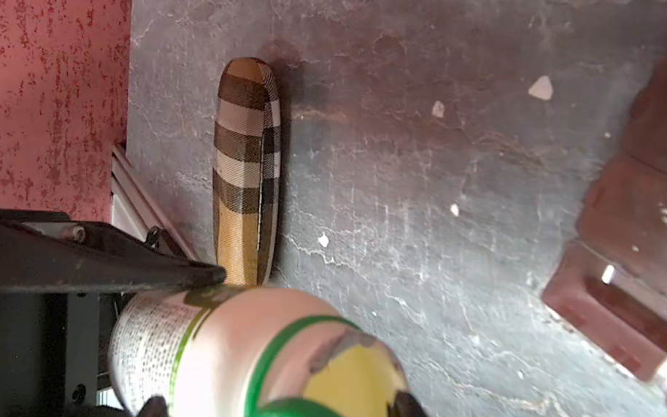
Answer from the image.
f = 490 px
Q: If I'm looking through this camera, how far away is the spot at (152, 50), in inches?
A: 19.9
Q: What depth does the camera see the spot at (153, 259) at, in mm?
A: 167
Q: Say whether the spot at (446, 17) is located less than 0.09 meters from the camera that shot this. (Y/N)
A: N
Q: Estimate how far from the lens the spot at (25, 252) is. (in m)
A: 0.150
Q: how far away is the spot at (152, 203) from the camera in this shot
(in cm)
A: 55.9
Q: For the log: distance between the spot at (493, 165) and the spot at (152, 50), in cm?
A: 41.8
